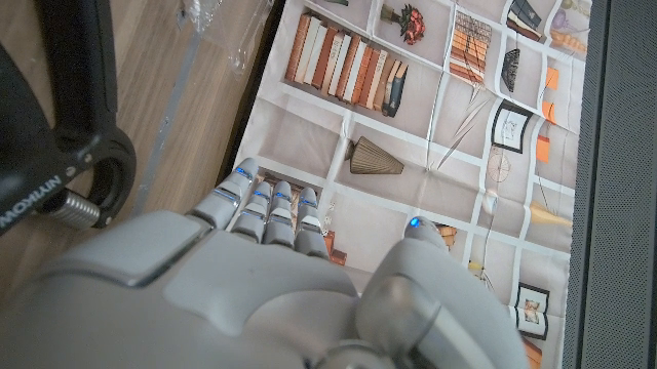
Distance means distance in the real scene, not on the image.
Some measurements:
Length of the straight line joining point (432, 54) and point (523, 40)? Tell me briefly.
29.4 centimetres
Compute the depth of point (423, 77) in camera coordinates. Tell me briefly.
Depth: 52.4 centimetres.
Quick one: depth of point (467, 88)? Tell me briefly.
Depth: 54.5 centimetres.
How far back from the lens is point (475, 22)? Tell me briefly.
Estimated at 58.1 centimetres.
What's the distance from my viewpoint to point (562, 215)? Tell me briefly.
It's about 58.1 centimetres away.
